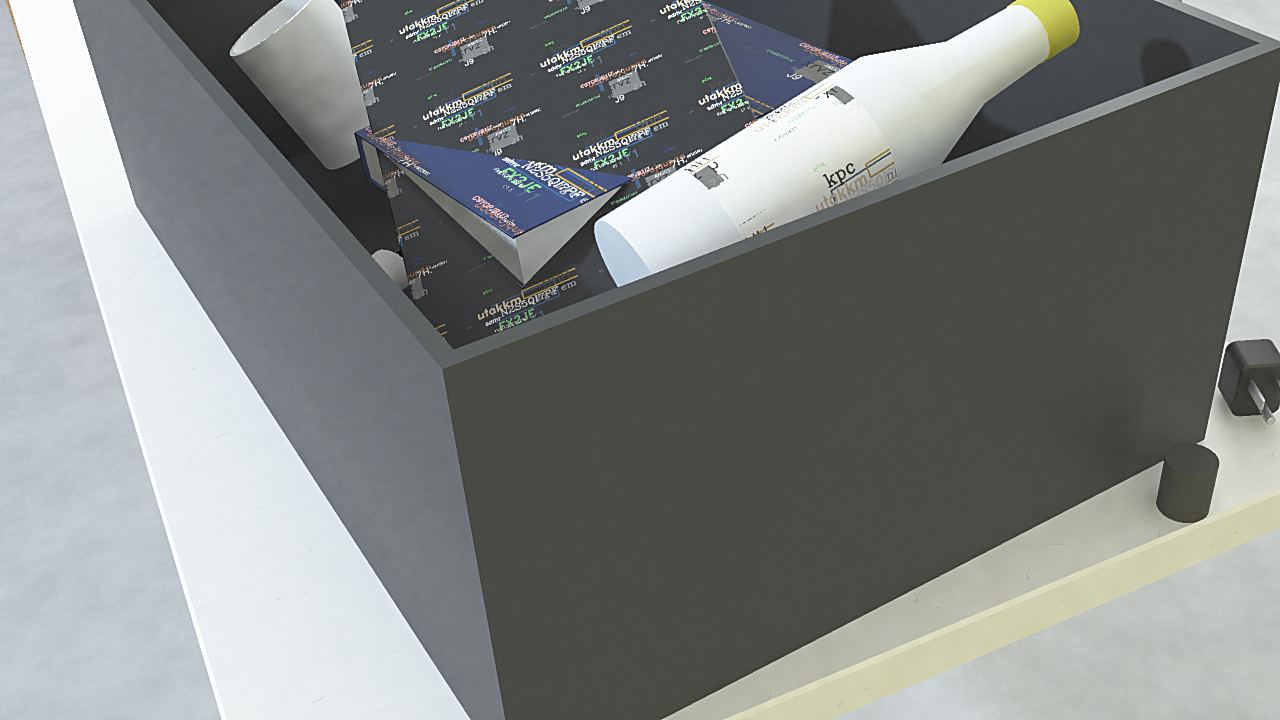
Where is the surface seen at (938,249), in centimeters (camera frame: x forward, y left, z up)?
(57.8, -11.8, 4.4)

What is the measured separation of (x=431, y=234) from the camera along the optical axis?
70.4cm

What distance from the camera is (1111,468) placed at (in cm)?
72.7

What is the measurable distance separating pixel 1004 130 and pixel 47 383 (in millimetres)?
1505

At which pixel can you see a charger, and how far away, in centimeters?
(1251, 378), 75.8 centimeters

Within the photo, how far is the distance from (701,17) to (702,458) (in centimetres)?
25.7

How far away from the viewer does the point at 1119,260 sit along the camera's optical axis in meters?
0.645

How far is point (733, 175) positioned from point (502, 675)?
0.717 feet

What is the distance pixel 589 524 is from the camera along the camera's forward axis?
0.552 meters

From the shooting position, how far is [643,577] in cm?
58.3

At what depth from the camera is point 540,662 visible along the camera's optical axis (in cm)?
57.6

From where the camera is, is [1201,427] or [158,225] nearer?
[1201,427]

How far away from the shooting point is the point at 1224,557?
154.0cm

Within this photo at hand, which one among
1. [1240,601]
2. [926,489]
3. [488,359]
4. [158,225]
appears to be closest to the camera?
[488,359]

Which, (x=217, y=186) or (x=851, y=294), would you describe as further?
(x=217, y=186)

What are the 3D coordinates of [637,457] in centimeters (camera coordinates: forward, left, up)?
(54.8, 0.1, -3.6)

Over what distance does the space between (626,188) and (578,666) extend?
22.4cm

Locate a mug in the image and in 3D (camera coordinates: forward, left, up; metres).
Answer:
(308,75), at (0.907, 0.205, 0.176)

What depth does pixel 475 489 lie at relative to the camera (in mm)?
513
